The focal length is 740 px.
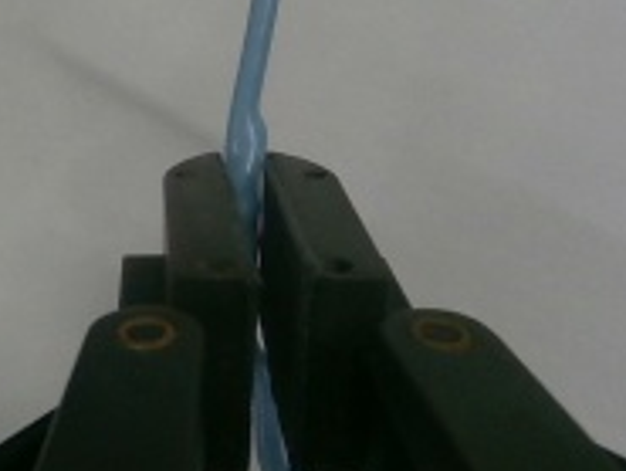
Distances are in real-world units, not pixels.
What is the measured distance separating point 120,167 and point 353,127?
5.4 centimetres

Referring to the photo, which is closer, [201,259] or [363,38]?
[201,259]

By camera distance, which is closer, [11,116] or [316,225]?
[316,225]

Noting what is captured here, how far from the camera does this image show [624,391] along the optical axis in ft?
0.516

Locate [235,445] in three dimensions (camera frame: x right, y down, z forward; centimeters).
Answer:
(-0.8, 2.2, 7.8)

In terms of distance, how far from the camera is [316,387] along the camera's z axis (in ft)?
0.257

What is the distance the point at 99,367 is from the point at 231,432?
0.019 meters

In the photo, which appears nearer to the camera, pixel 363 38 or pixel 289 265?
pixel 289 265

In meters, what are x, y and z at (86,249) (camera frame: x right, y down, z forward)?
(-0.051, 0.003, 0.160)

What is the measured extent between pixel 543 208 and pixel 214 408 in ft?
0.358

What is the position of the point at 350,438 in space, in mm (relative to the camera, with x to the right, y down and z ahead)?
(3, 21, 80)

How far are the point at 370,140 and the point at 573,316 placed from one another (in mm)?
54

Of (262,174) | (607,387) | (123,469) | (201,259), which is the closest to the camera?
(123,469)

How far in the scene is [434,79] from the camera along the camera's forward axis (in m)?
0.174

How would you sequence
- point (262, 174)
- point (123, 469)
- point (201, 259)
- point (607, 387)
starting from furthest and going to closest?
point (607, 387) > point (262, 174) > point (201, 259) > point (123, 469)

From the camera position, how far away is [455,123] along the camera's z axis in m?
0.171

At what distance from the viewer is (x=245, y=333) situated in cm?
7.7

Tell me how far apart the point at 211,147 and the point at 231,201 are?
0.080 metres

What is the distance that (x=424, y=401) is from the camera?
0.214 feet

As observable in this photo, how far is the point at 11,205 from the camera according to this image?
16.2 cm

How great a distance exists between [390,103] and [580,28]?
0.047 metres

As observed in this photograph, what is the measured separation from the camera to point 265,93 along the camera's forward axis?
0.563ft

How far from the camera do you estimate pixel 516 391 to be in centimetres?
6.8
